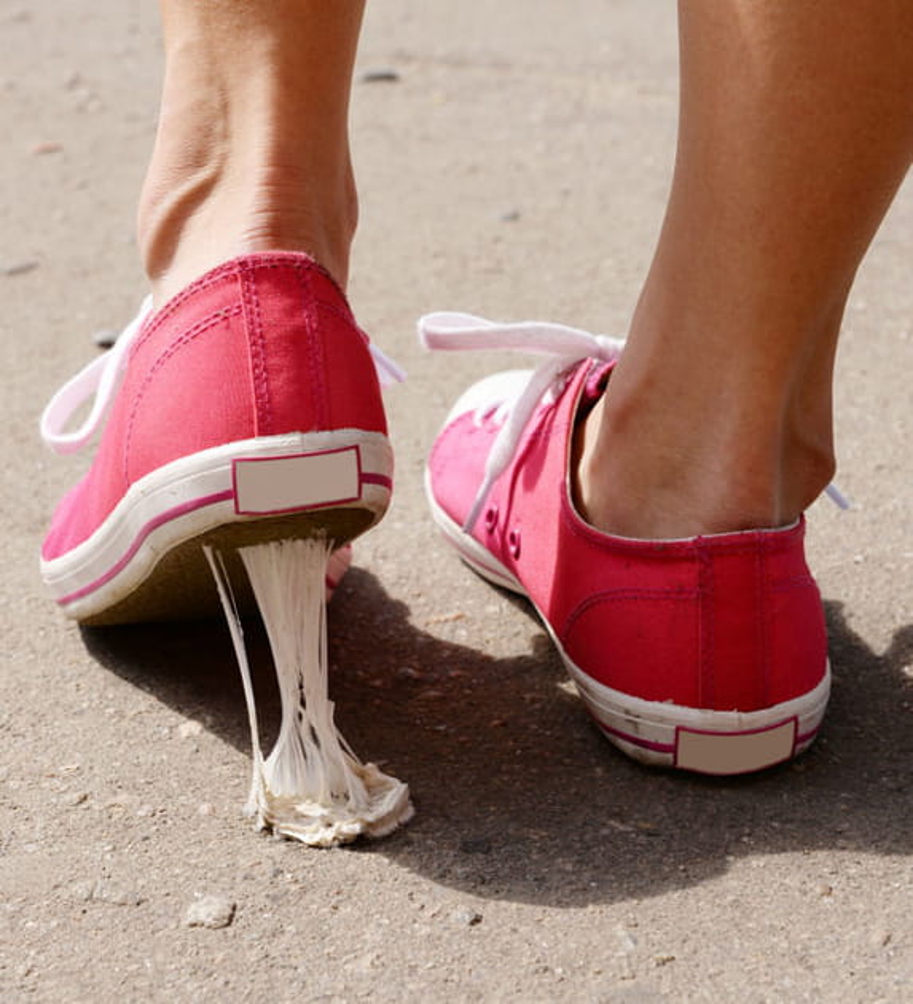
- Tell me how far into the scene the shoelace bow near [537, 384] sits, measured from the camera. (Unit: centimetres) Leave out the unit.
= 78.6
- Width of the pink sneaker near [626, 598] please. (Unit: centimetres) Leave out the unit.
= 8.2
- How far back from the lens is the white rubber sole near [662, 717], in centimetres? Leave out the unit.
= 70.5
